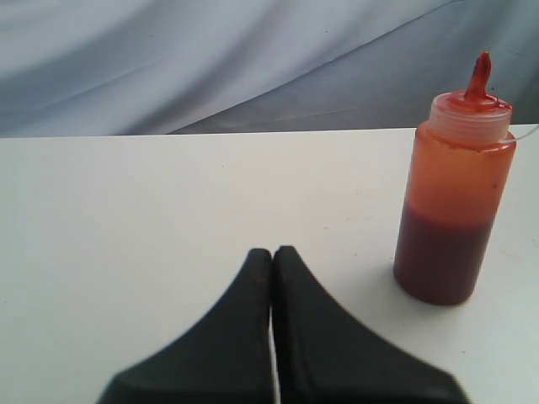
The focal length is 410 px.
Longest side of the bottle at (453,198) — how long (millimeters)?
Approximately 205 mm
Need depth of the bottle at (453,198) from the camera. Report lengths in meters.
Approximately 0.311 m
